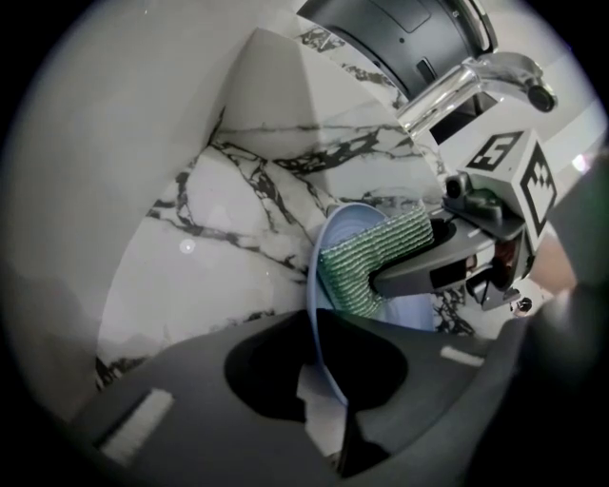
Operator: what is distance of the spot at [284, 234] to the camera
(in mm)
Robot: 135
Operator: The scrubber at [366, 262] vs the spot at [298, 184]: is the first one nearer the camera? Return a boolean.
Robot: True
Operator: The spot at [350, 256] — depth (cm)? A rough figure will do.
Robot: 11
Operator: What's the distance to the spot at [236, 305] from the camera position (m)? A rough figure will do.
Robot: 0.09
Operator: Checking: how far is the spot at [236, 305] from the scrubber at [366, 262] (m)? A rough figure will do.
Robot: 0.11
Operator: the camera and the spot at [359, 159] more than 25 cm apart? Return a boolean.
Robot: False
